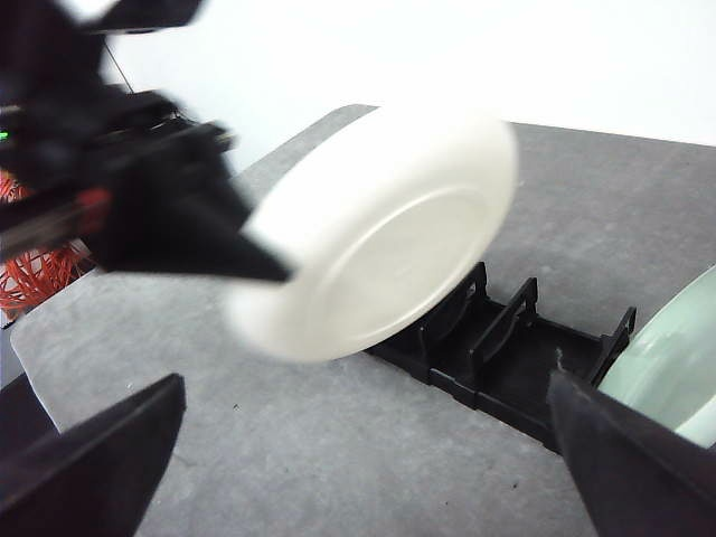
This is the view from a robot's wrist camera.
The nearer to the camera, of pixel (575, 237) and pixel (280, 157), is pixel (575, 237).
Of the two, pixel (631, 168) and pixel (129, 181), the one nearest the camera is pixel (129, 181).
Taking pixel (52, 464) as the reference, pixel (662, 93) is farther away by 0.591 m.
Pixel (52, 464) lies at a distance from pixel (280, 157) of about 0.981 m.
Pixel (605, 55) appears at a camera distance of 0.689 m.
